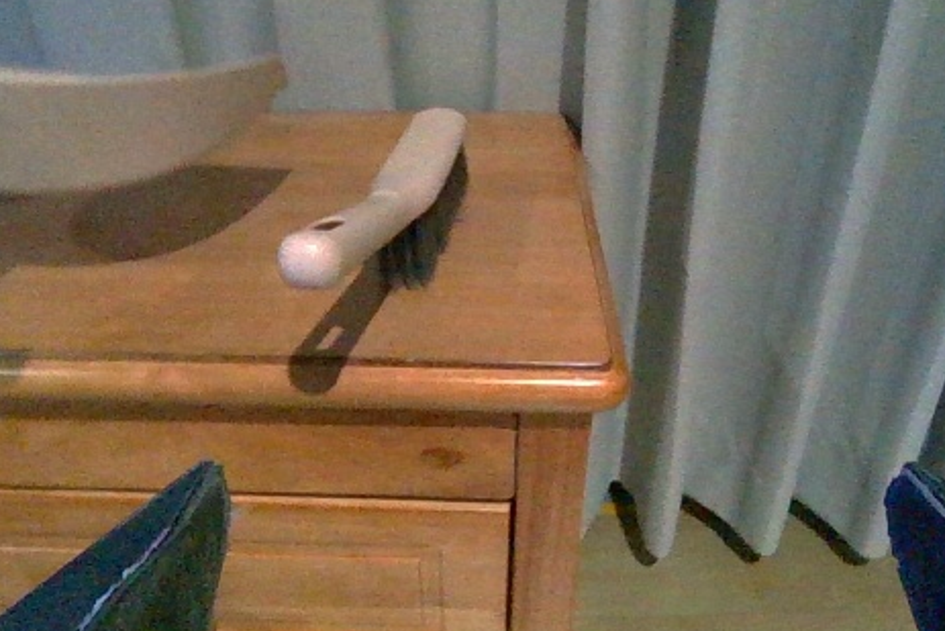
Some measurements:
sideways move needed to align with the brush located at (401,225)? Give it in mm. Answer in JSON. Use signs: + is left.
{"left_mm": 50}
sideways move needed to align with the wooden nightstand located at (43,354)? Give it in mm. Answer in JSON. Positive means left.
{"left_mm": 227}
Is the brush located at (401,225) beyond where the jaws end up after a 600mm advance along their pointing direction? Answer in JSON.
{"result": false}
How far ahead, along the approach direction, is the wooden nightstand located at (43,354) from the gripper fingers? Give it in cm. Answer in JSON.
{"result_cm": 25.8}
